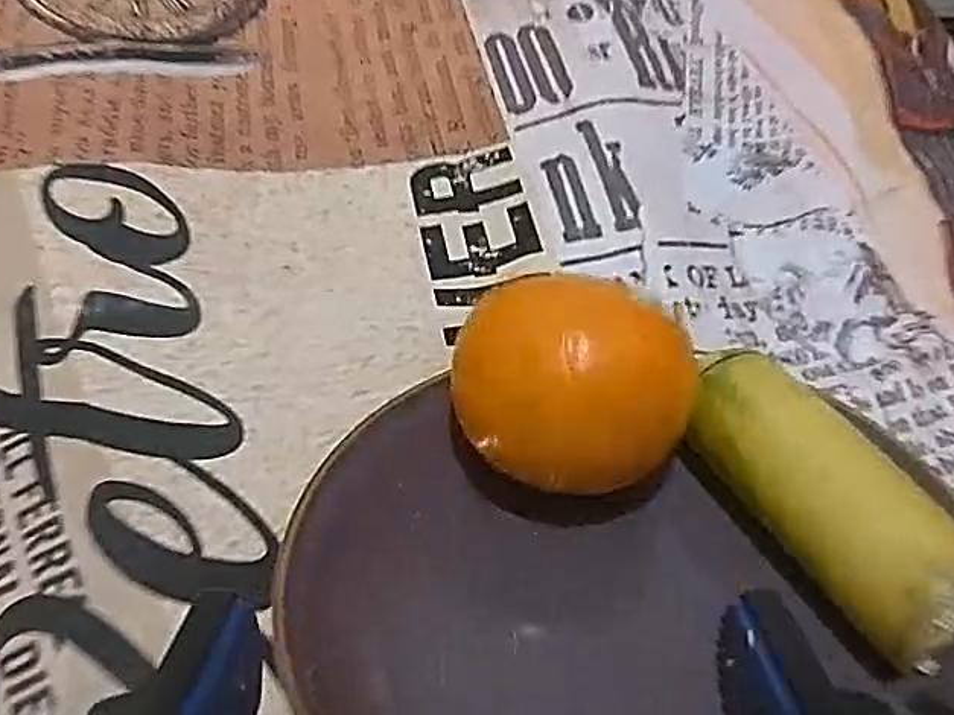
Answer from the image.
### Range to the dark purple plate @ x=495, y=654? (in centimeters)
22.8 cm, roughly.

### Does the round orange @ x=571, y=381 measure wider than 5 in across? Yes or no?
No.

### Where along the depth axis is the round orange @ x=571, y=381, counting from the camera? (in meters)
0.237 m, roughly.

